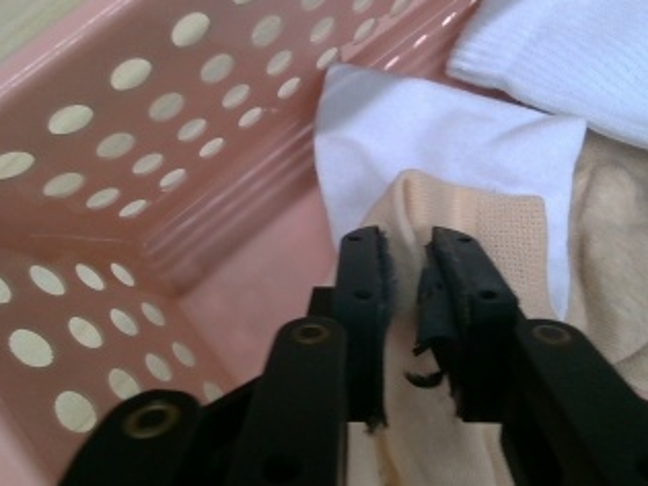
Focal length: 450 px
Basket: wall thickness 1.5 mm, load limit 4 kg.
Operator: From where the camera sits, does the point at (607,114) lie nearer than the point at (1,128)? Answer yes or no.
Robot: No
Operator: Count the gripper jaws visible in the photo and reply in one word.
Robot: Two
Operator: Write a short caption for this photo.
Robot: A black gripper holds a beige fabric item over a pink basket with white and beige fabric inside.
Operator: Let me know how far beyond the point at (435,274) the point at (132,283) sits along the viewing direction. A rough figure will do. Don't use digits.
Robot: Five centimetres
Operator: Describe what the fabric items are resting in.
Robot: They are in a pink plastic basket with rows of holes in its sides.
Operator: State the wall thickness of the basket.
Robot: The basket's wall thickness is 1.5 mm.
